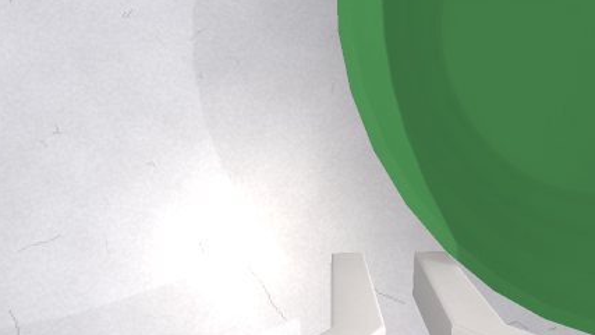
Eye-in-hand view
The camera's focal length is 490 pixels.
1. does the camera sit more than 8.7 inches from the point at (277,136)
no
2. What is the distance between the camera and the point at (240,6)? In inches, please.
around 5.0 inches
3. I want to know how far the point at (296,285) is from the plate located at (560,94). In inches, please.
around 3.5 inches
